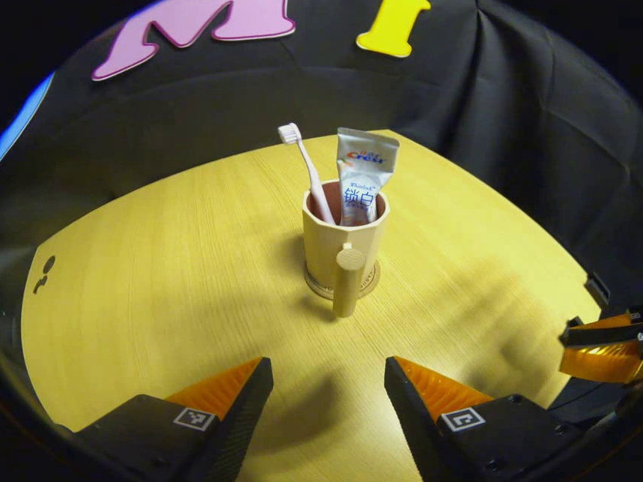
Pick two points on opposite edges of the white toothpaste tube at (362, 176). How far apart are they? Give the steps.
Real size ≈ 4.1 cm
Opposite edges: (339, 176), (389, 178)
Apparent size = sqrt((389 - 339)^2 + (178 - 176)^2) = 50 px
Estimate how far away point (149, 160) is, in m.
0.342
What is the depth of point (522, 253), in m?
0.302
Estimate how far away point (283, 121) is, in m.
0.432
